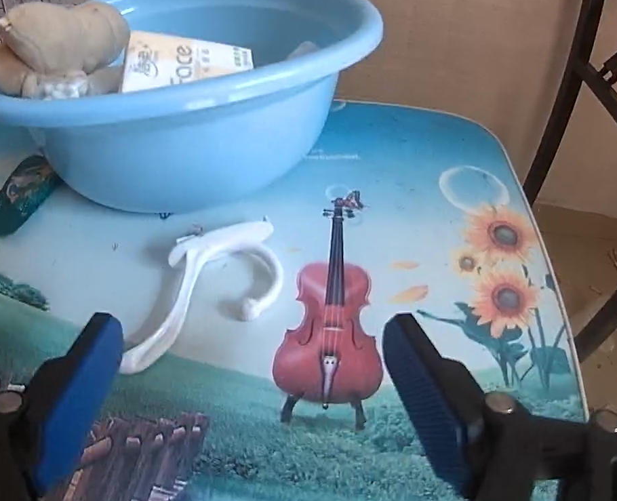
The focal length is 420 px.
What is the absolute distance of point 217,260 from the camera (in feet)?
0.681

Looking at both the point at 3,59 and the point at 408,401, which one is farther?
the point at 3,59

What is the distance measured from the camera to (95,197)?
0.211 meters

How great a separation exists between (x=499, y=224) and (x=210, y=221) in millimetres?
170

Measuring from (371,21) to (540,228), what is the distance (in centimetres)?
95.4

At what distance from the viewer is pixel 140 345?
0.164m

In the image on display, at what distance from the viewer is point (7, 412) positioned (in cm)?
6.1

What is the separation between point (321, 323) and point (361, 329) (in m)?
0.018

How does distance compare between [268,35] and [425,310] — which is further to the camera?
[268,35]

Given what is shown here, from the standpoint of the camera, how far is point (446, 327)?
0.606 feet

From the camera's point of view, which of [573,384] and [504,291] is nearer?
[573,384]

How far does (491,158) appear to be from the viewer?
27.7 cm

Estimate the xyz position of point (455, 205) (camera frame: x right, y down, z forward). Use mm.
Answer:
(90, -25, 242)

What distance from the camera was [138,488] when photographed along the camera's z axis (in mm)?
128

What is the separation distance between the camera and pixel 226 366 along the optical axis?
0.168 meters

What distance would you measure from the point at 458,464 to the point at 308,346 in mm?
110

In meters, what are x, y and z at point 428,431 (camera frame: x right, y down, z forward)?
(0.028, 0.041, 0.086)

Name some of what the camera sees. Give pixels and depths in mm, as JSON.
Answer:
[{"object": "blue basin", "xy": [190, 128], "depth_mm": 165}, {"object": "printed table", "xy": [394, 460], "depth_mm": 143}, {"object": "plush toy", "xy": [55, 40], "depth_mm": 144}, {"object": "white hook", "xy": [226, 239], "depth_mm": 210}, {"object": "carton", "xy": [184, 64], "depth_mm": 168}]
